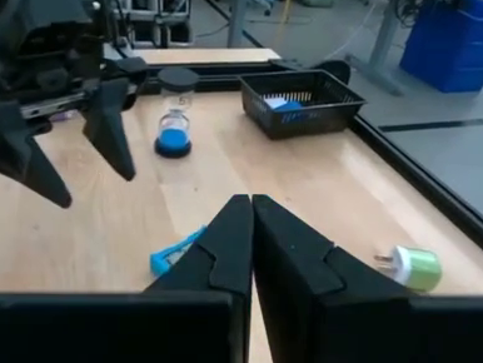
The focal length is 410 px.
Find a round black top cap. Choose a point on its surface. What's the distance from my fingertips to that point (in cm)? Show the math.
Where the fingertips would meet: at (248, 210), depth ≈ 10.9 cm
Round black top cap: at (178, 80), depth ≈ 44.2 cm
Forward = object depth − fingertip depth = 44.2 − 10.9 = 33.3 cm
Right of the fingertips ≈ -4.4 cm
Down from the fingertips ≈ -8.4 cm
Total distance = √(forward² + right² + down²) = √(33.3² + (-4.4)² + (-8.4)²) = 34.6 cm
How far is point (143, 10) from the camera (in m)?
2.141
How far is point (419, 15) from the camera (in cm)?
301.7
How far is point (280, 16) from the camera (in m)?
3.899
